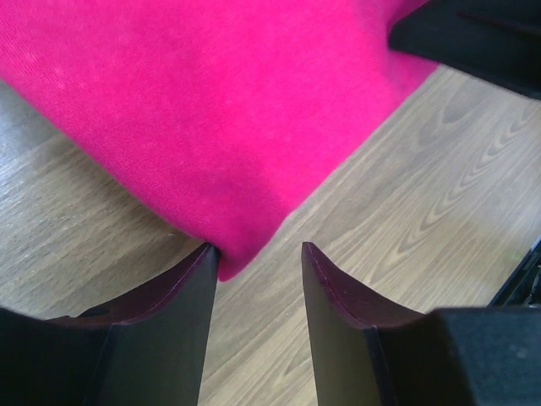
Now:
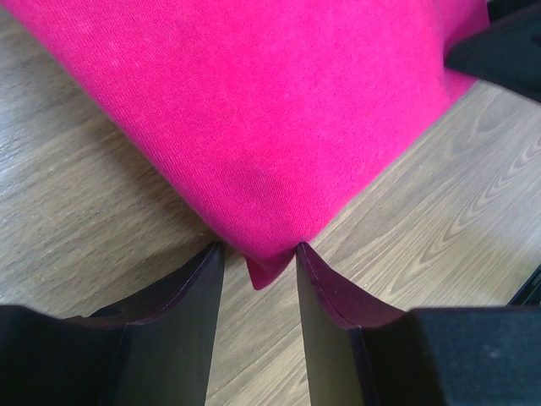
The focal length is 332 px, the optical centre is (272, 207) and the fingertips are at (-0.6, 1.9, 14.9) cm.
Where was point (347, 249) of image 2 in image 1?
[319, 243]
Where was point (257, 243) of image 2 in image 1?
[215, 236]
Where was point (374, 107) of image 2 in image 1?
[321, 106]
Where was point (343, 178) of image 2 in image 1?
[294, 174]
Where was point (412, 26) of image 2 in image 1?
[355, 29]
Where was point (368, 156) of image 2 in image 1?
[318, 152]
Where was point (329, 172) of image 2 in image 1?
[278, 169]
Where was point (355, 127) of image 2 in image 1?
[302, 126]
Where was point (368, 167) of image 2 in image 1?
[320, 163]
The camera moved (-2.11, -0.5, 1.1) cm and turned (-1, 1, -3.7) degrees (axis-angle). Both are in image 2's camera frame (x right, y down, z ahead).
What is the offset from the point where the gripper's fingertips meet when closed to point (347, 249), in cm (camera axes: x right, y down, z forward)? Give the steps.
In image 1: (319, 243)
Lens distortion: small
Corrected for the turn = (319, 243) rotated by (1, -1, 3.7) degrees = (311, 240)
Parallax in x = 311 - 347 = -36 px
Pixels from centre = 311 - 272 = 39 px
Depth = (focal length * move right - pixels from centre * move ahead) / parallax = (332 * (-2.11) - 39 * 1.1) / (-36) = (-700.52 - 42.9) / (-36) = -743.42 / (-36) = 20.7 cm
Right of the camera = (x - centre x) * depth / focal length = (347 - 272) * 20.7 / 332 = 4.7 cm
Down from the camera = (y - centre y) * depth / focal length = (249 - 207) * 20.7 / 332 = 2.6 cm
Offset = (right, down, depth) - fingertips = (4.7, 2.6, 20.7) - (-0.6, 1.9, 14.9) = (5.3, 0.7, 5.8) cm
Would the fingertips close on that exact spot? no
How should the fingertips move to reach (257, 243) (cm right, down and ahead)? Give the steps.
In image 1: (215, 236)
Lens distortion: small
Corrected for the turn = (215, 236) rotated by (1, -1, 3.7) degrees = (208, 226)
Parallax in x = 208 - 257 = -49 px
Pixels from centre = 208 - 272 = -64 px
Depth = (focal length * move right - pixels from centre * move ahead) / parallax = (332 * (-2.11) - (-64) * 1.1) / (-49) = (-700.52 - (-70.4)) / (-49) = -630.12 / (-49) = 12.9 cm
Right of the camera = (x - centre x) * depth / focal length = (257 - 272) * 12.9 / 332 = -0.6 cm
Down from the camera = (y - centre y) * depth / focal length = (243 - 207) * 12.9 / 332 = 1.4 cm
Offset = (right, down, depth) - fingertips = (-0.6, 1.4, 12.9) - (-0.6, 1.9, 14.9) = (0.0, -0.5, -2.0) cm
Would the fingertips close on that exact spot? no
